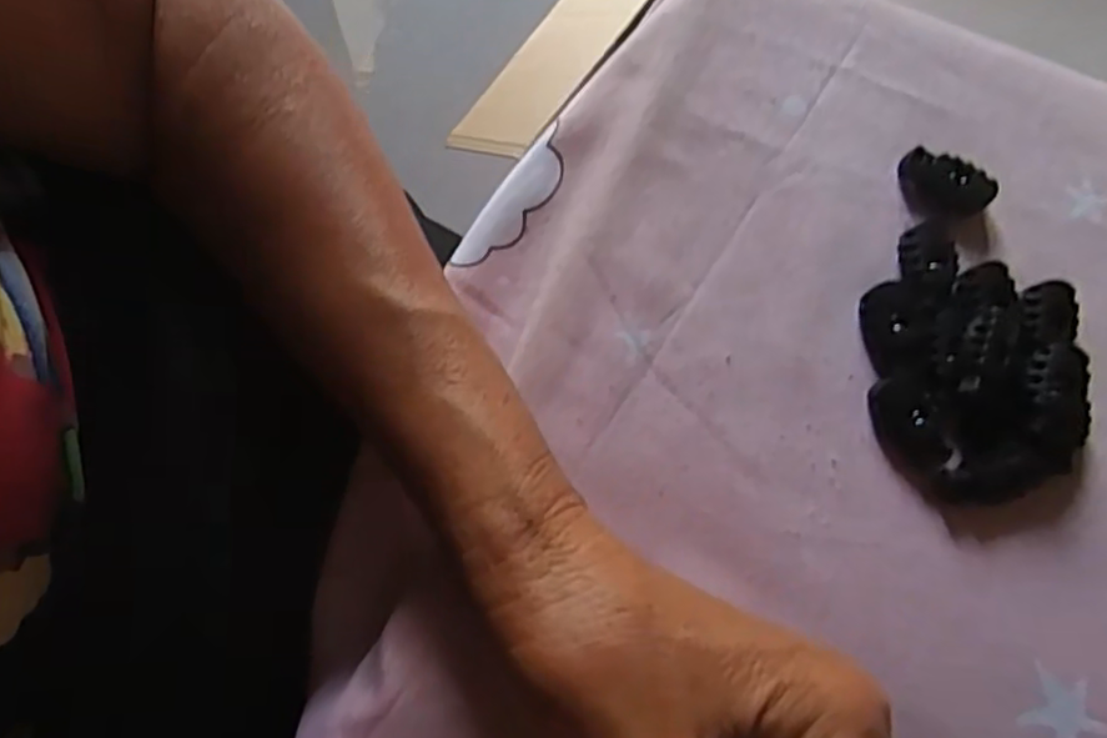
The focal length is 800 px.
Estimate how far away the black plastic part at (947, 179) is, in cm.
25.4
